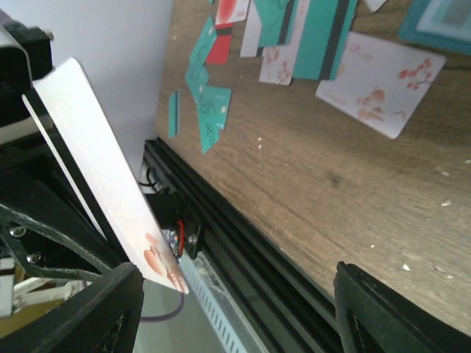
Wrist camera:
Suppose a coordinate system puts the white VIP card at <236, 12> at a higher x than the pale pocketed card at <385, 77>. Toward which image side, left or right, does x increase?
A: right
B: left
B

If the white VIP card at <236, 12> stays put and the pale pocketed card at <385, 77> is nudged so they separate, which way is the pale pocketed card at <385, 77> nudged, left or right, as the camera sees it?
A: left
B: right
B

A list sorted from nearest to farthest from the camera puts the pale pocketed card at <385, 77> before the white VIP card at <236, 12>. Is that order correct or wrong?
A: wrong
B: correct
B

Should the photographer's focus distance for the pale pocketed card at <385, 77> be set farther or nearer compared with that for the white VIP card at <236, 12>?
A: nearer
B: farther
A

